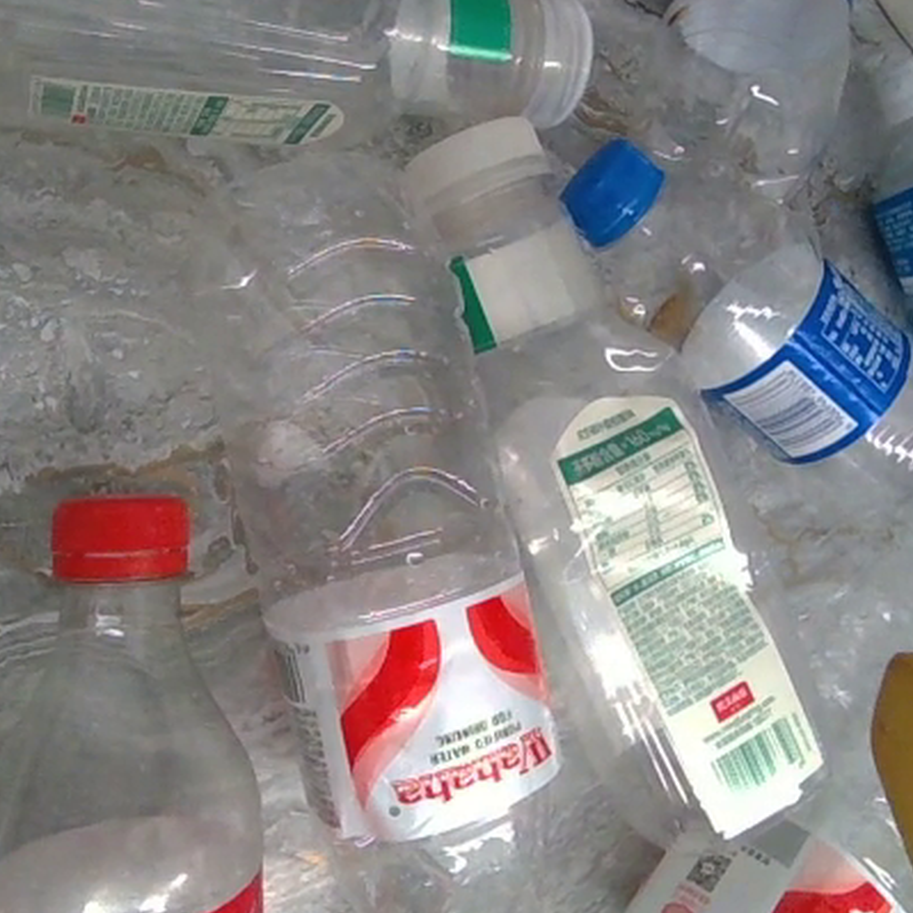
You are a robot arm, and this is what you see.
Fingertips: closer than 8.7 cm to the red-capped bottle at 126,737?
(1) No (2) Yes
1

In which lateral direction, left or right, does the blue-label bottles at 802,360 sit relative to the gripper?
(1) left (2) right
2

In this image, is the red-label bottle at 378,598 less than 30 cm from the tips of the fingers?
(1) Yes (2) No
1

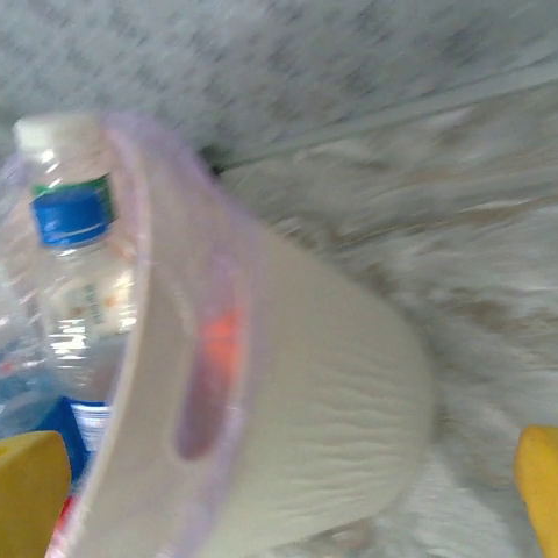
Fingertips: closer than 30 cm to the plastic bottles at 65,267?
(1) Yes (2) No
1

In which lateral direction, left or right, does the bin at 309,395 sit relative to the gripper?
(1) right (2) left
1

